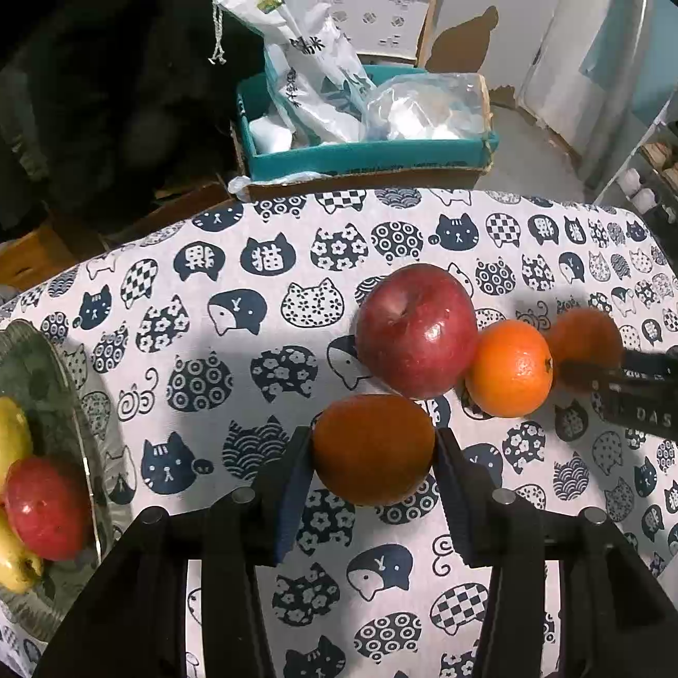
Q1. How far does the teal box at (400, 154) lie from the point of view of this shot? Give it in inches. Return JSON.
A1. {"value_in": 13.5}

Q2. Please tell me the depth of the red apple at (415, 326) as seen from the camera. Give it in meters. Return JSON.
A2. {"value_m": 0.154}

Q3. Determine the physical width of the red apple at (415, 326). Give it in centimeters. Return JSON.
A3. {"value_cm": 6.5}

